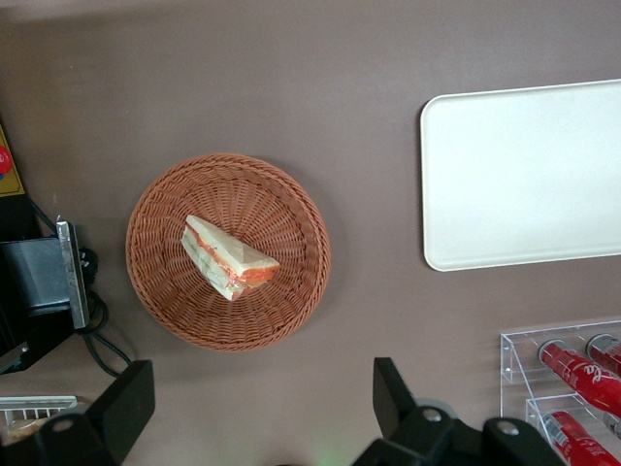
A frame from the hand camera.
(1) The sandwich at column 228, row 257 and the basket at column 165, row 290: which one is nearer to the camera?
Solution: sandwich
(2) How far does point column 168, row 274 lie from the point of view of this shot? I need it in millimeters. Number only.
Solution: 589
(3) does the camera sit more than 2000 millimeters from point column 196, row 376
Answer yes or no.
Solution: no
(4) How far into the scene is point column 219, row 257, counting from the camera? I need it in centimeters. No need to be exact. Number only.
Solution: 49
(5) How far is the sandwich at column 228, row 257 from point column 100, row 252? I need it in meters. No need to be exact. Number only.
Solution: 0.25
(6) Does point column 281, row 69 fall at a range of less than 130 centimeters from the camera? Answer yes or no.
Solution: yes
